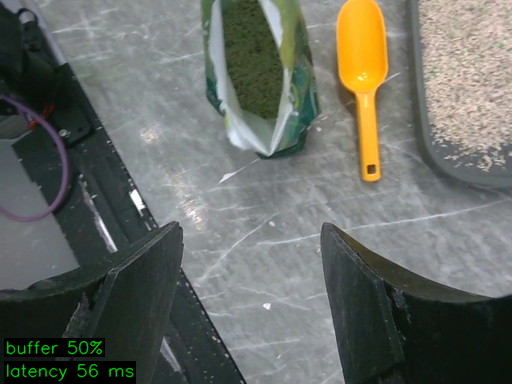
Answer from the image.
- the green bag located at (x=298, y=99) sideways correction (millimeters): 30 right
